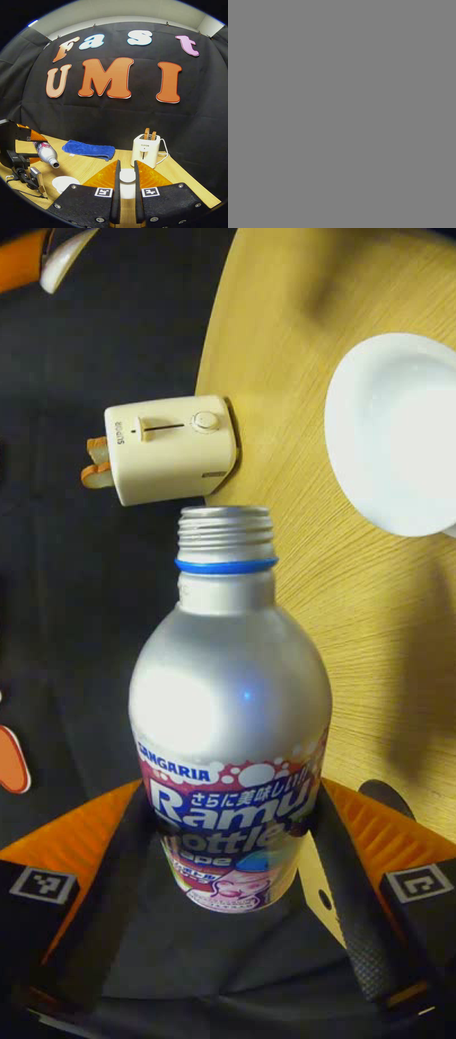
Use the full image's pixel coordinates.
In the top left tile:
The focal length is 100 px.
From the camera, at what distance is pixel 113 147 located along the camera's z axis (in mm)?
661

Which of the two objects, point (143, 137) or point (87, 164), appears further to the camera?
point (143, 137)

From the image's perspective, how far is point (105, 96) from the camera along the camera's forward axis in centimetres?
63.6

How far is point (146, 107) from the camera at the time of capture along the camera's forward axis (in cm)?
57.3

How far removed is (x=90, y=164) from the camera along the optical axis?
45.5 centimetres

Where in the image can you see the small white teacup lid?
[127,174]

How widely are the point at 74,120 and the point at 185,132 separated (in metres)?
0.770

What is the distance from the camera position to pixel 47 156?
0.825ft

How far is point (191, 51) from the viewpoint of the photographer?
1.367 feet

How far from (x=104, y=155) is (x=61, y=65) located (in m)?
0.892

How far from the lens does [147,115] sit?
1.894 feet

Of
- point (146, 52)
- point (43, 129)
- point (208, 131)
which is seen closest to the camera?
point (208, 131)

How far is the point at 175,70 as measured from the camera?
0.484 meters

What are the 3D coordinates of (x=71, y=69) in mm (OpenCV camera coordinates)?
(-344, -398, 685)

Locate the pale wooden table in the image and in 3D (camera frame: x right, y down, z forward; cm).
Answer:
(74, 166), at (-20.1, 28.7, 40.7)

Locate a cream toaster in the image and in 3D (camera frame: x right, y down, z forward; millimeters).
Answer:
(145, 150), at (130, 174, 382)

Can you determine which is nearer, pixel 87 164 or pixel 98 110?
pixel 87 164

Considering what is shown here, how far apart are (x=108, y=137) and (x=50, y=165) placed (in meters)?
0.427

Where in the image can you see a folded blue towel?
(89, 149)

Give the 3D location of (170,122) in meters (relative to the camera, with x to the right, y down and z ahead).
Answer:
(0.337, 0.056, 0.537)

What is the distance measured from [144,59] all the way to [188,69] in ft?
0.984
